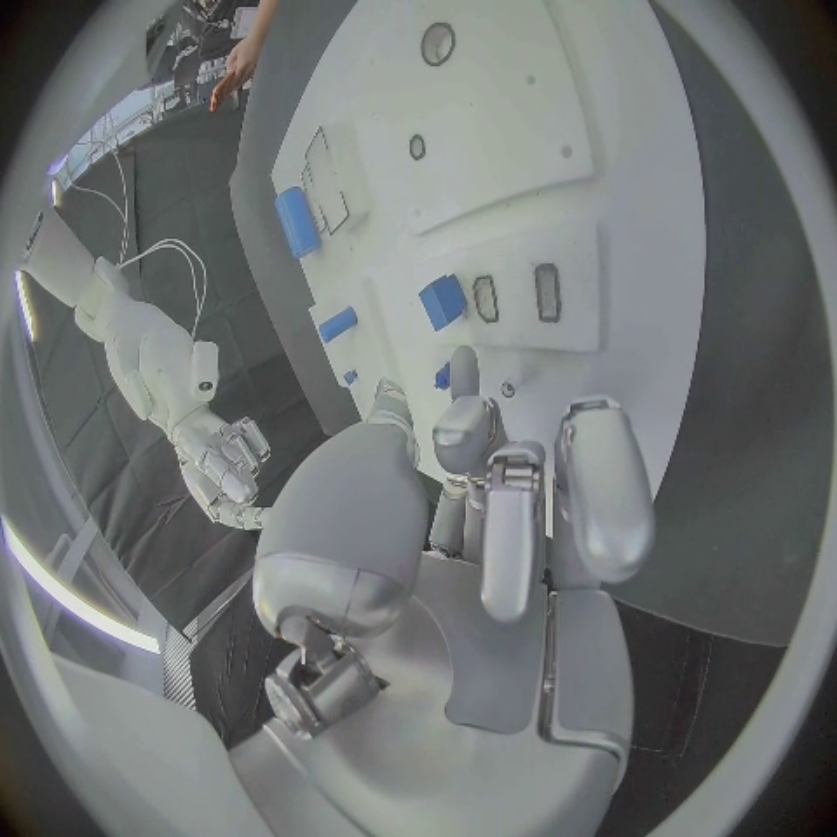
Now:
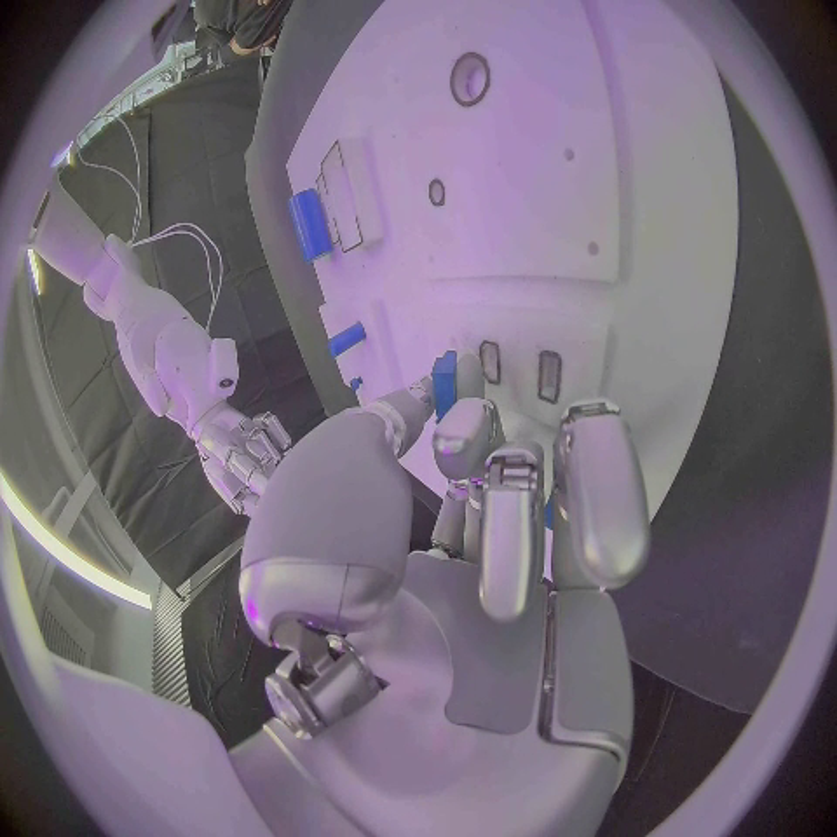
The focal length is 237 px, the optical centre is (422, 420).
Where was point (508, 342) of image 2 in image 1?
[501, 271]
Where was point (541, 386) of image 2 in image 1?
[540, 306]
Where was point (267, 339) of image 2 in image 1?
[260, 366]
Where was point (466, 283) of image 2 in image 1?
[453, 227]
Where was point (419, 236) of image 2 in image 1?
[403, 195]
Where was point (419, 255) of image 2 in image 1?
[404, 215]
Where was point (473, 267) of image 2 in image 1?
[458, 206]
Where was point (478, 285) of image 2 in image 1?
[465, 224]
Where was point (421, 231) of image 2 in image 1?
[404, 190]
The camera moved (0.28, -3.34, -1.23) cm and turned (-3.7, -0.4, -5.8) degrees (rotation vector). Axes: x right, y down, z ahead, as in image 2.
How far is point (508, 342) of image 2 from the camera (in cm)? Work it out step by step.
Same point in image 1: (501, 271)
Lens distortion: too large to triangulate
Depth by eye ≈ 12.5 cm
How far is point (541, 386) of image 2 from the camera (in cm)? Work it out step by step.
Same point in image 1: (540, 306)
Lens distortion: too large to triangulate
Depth by eye ≈ 11.9 cm
